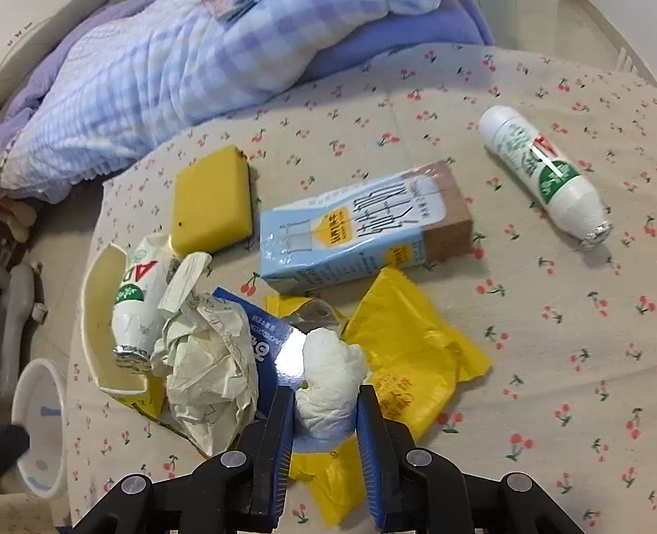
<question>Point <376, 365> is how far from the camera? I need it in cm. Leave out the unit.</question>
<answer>16.5</answer>
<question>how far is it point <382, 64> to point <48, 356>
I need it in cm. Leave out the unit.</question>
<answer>116.0</answer>
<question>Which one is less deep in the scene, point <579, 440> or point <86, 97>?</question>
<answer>point <579, 440></answer>
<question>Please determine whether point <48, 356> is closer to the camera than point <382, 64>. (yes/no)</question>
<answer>No.</answer>
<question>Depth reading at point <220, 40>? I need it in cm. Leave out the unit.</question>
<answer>26.1</answer>
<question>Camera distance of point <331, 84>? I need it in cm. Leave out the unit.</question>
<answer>29.9</answer>
